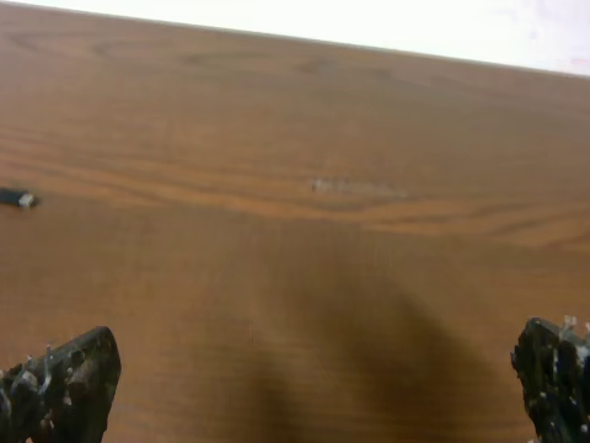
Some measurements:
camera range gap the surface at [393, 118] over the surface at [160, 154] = 7.5 cm
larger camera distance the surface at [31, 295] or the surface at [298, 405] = the surface at [31, 295]
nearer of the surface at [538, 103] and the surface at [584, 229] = the surface at [584, 229]
